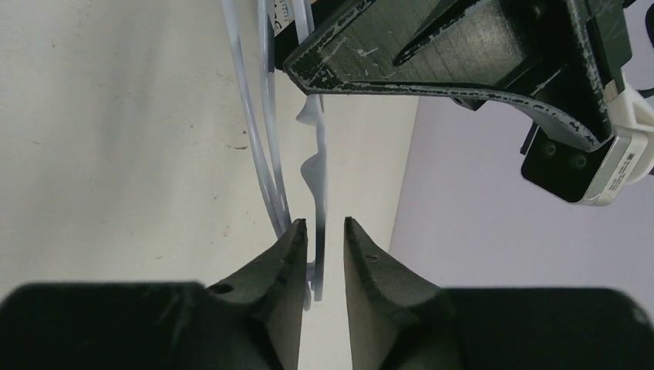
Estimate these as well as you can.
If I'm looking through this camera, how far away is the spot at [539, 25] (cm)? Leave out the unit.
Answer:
11.3
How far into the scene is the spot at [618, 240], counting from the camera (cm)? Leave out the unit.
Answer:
52.1
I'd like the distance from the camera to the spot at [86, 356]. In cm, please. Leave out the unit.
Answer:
2.9
